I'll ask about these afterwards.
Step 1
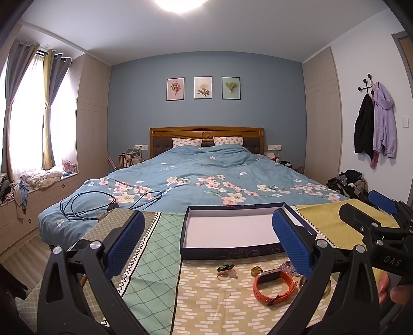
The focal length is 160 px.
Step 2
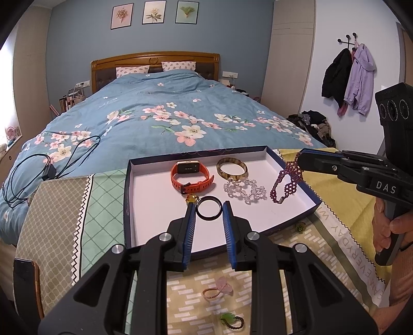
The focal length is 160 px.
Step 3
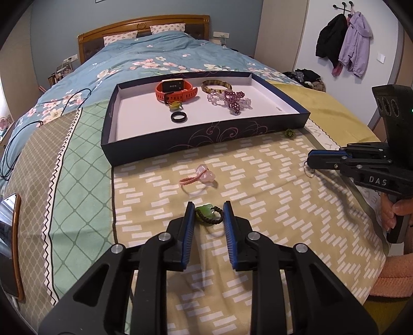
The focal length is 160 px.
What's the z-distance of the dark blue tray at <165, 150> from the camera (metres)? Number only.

0.17

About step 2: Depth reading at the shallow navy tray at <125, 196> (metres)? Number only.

0.20

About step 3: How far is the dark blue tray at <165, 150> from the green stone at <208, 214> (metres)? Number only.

0.08

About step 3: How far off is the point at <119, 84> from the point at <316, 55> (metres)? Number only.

1.92

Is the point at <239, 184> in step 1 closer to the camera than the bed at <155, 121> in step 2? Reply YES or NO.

NO

